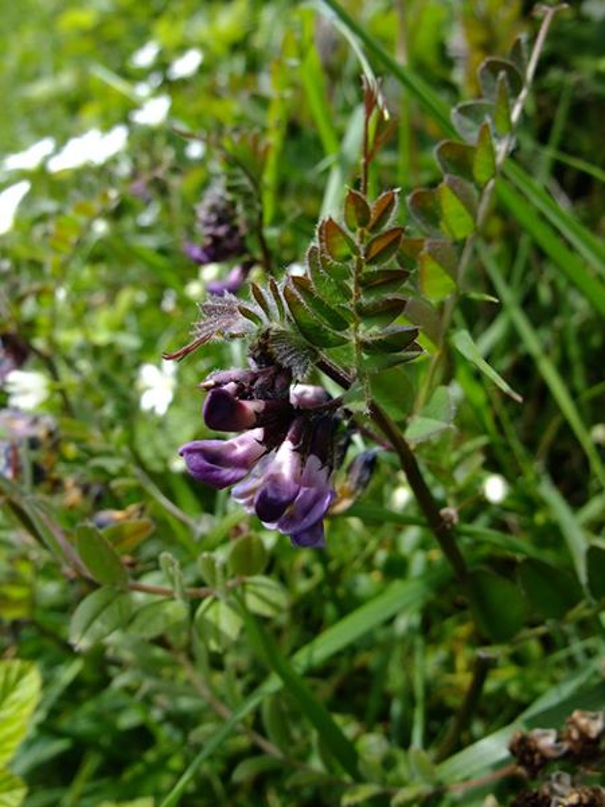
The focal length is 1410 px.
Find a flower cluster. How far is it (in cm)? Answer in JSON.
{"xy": [269, 449], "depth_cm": 20.9}
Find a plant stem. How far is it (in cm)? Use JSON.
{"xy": [412, 476], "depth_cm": 22.8}
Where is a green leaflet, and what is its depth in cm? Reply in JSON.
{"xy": [100, 616], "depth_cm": 24.6}
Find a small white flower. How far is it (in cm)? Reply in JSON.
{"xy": [89, 148], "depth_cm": 37.3}
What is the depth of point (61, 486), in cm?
31.7
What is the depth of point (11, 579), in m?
0.320
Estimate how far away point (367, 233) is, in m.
0.209
